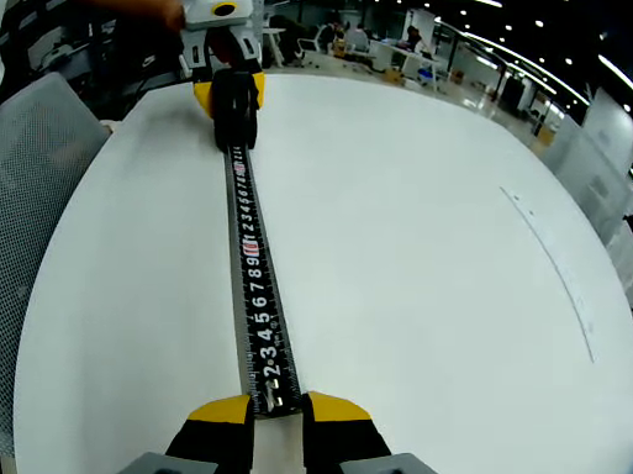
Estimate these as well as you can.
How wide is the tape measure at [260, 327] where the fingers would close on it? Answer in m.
approx. 0.026 m

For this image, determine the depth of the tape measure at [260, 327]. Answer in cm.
approx. 14.0 cm

